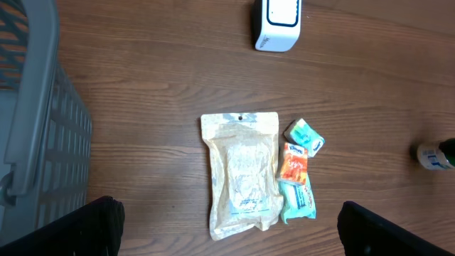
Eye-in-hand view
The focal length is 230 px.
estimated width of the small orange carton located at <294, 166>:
4.8 cm
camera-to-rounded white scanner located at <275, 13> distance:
46.6 cm
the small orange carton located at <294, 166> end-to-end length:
7.3 cm
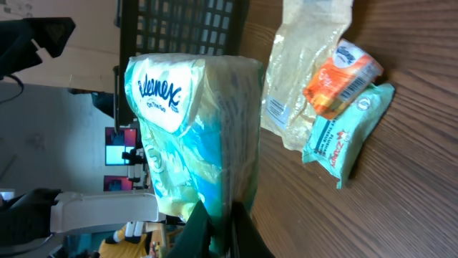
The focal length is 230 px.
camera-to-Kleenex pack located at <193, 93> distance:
7.2 cm
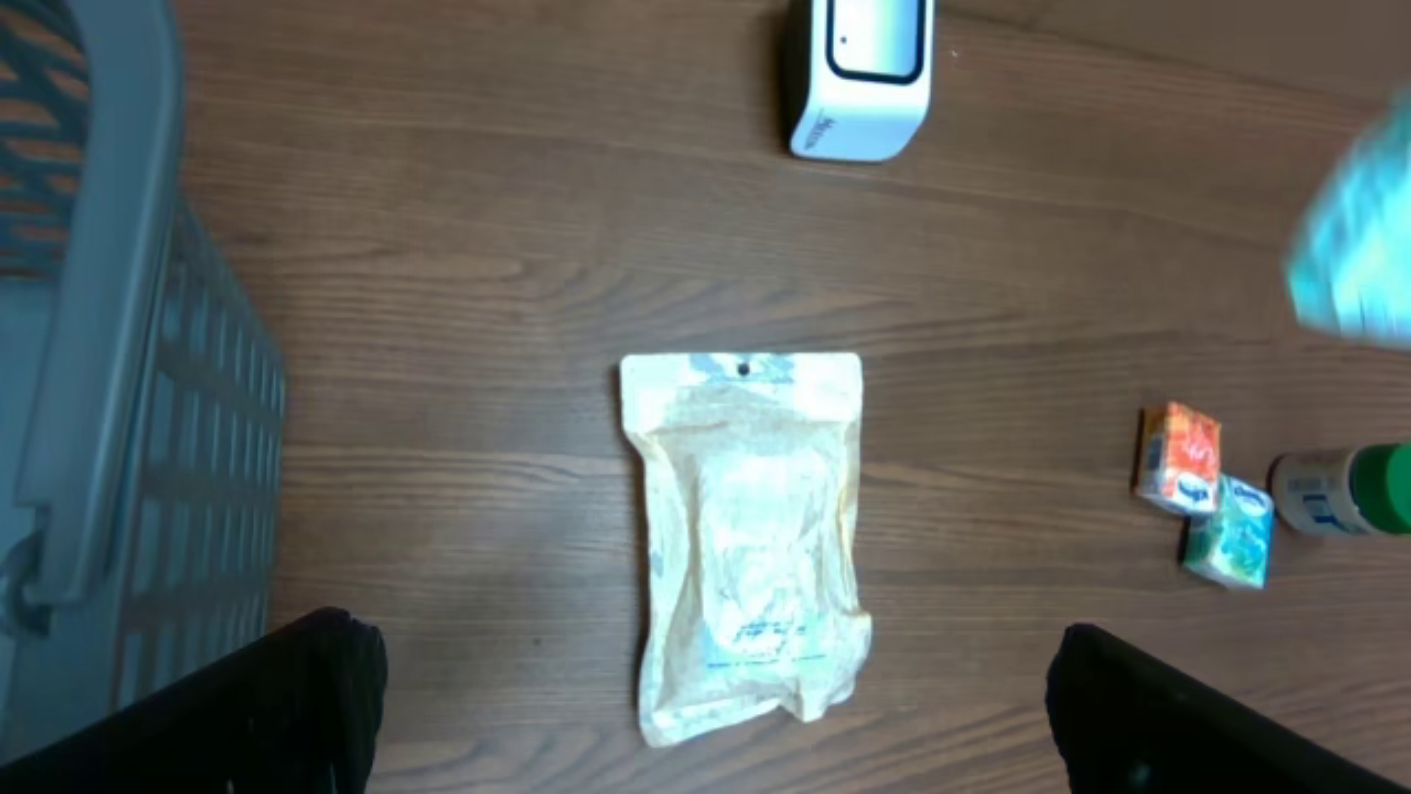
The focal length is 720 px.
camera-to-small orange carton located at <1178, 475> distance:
52.9 cm
